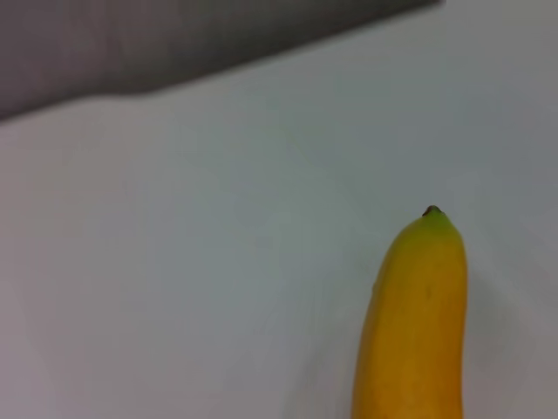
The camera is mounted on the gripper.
Operator: Work out how far the surface at (547, 170) is from the camera's viewpoint. Tell me briefly.
Robot: The range from the camera to the surface at (547, 170) is 366 mm.
Operator: Work out how far the surface at (311, 281) is from the camera's viewpoint. Tell me briefly.
Robot: The range from the camera to the surface at (311, 281) is 309 mm.
Operator: Work out how far the surface at (223, 37) is from the camera's viewpoint. Tell me briefly.
Robot: The range from the camera to the surface at (223, 37) is 475 mm.
